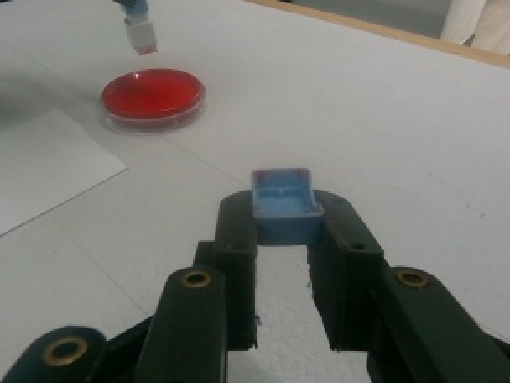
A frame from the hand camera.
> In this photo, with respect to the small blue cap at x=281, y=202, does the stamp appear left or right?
left
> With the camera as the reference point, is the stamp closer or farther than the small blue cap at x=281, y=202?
farther
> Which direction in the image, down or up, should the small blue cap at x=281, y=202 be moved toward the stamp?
up
